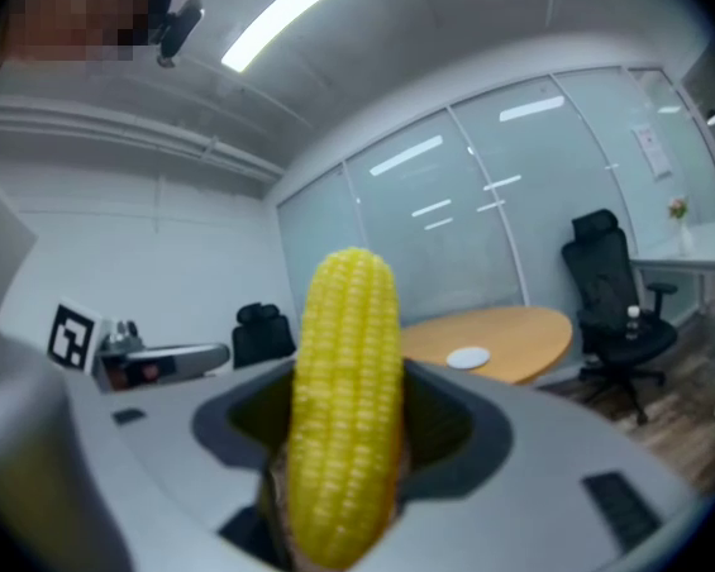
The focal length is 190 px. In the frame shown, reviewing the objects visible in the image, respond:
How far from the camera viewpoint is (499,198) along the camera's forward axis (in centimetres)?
109.6

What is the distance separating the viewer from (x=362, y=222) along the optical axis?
5.454 ft

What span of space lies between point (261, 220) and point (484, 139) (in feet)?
8.34

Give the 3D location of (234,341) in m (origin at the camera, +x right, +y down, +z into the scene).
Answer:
(-1.114, 0.524, 1.534)

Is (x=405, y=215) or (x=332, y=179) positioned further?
(x=332, y=179)

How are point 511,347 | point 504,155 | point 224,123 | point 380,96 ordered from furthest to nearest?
point 224,123, point 380,96, point 504,155, point 511,347

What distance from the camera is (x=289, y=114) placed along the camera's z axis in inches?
76.55

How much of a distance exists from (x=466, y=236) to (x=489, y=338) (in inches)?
32.07

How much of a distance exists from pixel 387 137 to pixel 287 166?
1.35 metres

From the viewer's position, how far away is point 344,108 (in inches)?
62.80

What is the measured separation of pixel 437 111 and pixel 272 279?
2.41m

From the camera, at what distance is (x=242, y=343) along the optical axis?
1.54 metres

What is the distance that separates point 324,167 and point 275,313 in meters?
1.69

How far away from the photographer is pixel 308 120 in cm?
185.4

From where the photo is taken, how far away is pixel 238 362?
146.4cm

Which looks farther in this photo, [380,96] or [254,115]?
[254,115]

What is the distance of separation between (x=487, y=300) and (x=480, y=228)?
512 millimetres

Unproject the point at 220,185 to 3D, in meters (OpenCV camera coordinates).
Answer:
(-1.719, -1.251, 1.873)

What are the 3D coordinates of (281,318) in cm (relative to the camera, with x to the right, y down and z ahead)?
(-85.3, 37.4, 205.4)

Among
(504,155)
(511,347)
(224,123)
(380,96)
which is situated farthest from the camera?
(224,123)

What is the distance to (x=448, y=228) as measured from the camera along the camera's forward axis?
1313mm

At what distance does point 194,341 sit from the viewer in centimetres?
135.7
